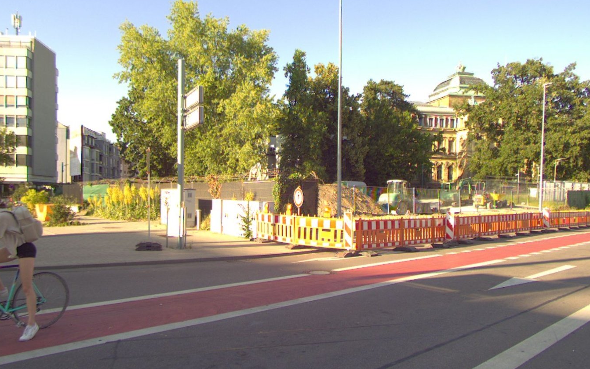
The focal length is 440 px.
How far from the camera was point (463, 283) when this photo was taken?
27.6 ft

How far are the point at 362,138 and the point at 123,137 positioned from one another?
31.4m

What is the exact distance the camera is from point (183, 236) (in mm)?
16401

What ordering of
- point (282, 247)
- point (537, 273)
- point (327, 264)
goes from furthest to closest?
point (282, 247)
point (327, 264)
point (537, 273)

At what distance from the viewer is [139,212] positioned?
25912 millimetres

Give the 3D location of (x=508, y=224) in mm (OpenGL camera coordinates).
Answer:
(10153, -1873, -22042)

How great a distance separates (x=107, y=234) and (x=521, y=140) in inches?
2648

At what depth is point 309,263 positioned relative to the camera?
436 inches

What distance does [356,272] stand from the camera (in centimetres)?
953

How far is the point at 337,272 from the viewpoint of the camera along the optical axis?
31.4 ft

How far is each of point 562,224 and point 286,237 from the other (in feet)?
67.3

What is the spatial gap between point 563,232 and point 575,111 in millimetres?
59193

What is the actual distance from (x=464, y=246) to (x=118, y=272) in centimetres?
1178

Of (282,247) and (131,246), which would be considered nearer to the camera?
(131,246)

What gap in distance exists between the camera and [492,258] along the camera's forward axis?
12.2 m

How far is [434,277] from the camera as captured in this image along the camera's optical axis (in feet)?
29.5

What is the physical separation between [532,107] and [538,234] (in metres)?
54.0

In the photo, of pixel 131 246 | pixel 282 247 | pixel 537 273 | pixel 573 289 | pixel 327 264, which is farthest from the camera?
pixel 282 247

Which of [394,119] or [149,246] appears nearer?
[149,246]

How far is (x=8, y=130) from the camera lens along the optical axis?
2444 inches

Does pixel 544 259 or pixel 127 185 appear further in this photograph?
pixel 127 185

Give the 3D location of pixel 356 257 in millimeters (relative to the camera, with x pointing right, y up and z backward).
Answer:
(1703, -1984, -12530)

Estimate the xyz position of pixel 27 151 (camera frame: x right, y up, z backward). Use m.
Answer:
(-45.72, 5.40, -70.59)
